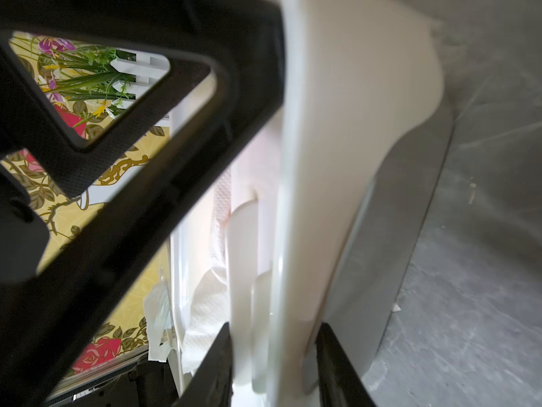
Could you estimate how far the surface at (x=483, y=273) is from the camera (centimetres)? 9.2 centimeters or so.
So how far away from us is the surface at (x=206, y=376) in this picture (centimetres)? Maybe 6.7 centimeters.
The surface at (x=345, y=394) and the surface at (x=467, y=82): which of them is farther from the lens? The surface at (x=467, y=82) is deeper.
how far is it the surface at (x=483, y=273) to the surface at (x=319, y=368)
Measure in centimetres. approx 7.6 centimeters
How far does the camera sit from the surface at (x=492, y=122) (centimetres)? It's roughly 8.5 centimeters from the lens.
